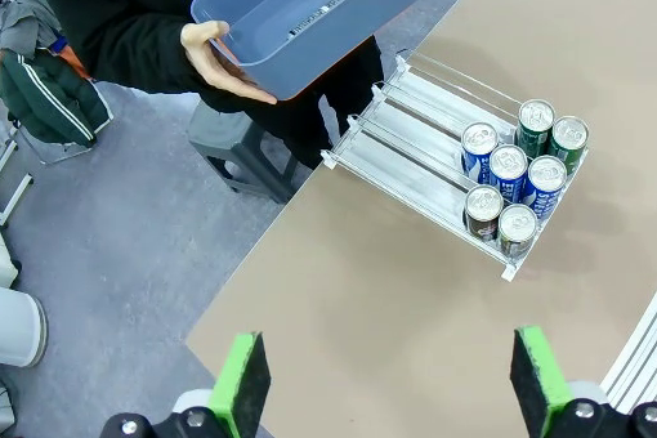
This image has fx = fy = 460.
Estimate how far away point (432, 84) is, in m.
0.828
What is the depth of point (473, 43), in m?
0.844
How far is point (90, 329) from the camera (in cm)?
177.8
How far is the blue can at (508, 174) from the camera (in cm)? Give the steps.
Real size ≈ 4.9 cm
Opposite edges: (490, 174), (526, 174)
Size in pixels = 526 - 490 = 36 px
Distance = focal length × real size / size in pixels = 460 × 4.9 / 36 = 62.6 cm
